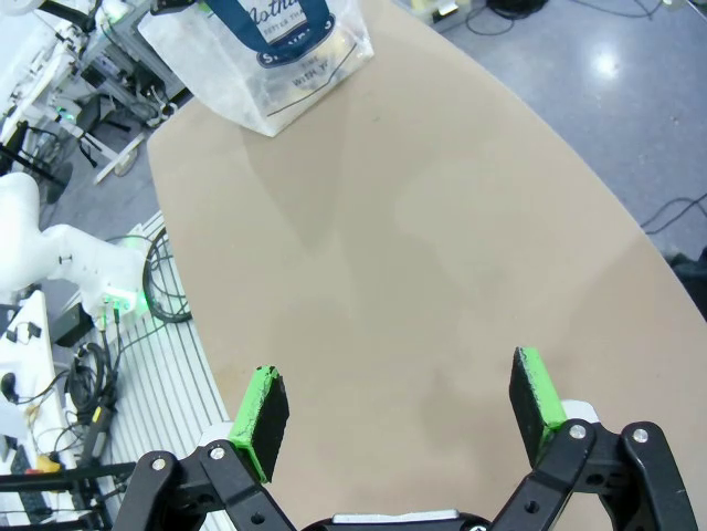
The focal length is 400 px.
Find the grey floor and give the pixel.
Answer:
[662,55]

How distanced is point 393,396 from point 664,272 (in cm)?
31.6

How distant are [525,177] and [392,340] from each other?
23.5cm

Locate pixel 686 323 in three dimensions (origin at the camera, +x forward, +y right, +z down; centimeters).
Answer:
(30.2, 34.2, 4.6)

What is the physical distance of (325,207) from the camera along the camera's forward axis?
511mm

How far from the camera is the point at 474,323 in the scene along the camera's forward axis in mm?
393

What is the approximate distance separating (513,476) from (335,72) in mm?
571

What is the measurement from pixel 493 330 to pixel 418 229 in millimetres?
142

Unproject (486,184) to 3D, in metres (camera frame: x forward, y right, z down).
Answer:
(0.433, 0.159, -0.106)

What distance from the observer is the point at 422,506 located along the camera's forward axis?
1.163ft

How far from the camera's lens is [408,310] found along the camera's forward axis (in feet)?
1.398

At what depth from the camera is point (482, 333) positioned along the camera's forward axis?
387 millimetres

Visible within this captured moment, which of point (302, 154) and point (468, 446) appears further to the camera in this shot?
point (302, 154)

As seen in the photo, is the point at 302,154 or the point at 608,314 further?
the point at 302,154

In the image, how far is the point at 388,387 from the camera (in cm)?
40.9

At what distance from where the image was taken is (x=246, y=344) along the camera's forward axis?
493mm

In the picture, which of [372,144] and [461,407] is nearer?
[461,407]

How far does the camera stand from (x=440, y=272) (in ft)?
1.390
